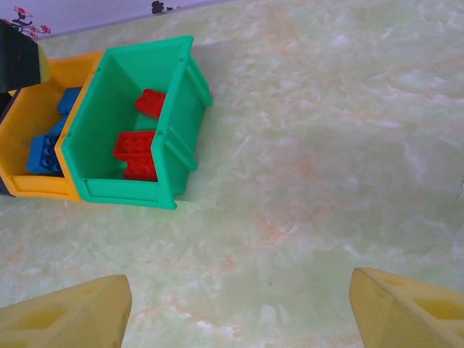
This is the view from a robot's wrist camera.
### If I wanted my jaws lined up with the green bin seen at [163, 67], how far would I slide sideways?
Left: 3.4 inches.

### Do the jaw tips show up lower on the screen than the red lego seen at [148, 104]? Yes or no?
Yes.

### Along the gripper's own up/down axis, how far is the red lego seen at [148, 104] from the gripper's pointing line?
Up: 0.1 inches.

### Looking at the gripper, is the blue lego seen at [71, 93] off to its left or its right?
Left.

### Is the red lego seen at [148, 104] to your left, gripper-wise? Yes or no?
Yes.

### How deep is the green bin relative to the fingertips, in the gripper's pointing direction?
11.6 inches.

